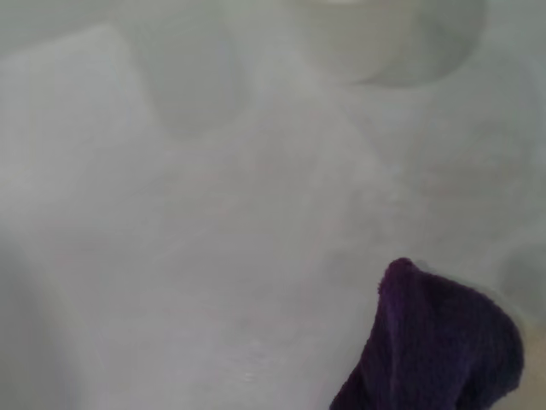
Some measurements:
Tell me how far into the scene the spot at pixel (x=520, y=113) sits, measured from the camera. Report lengths in inches. Tell me briefly. Close to 8.8 inches.
Estimate how far the spot at pixel (x=265, y=90) lies from the spot at pixel (x=532, y=86) in the physical scene. Report lengths in inches. Tell me briefly. I get 4.6 inches.
From this vantage point, how far off is the spot at pixel (x=481, y=96) in inches? Tell me briefly. Maybe 8.9 inches.
How far apart, point to point, are the spot at pixel (x=531, y=310) and the spot at pixel (x=498, y=172) in inches? Tell me briefly. 2.3 inches
Find the distance between the spot at pixel (x=265, y=90) and the camera. Report lengths in inches. Tell me briefly. 9.4 inches.
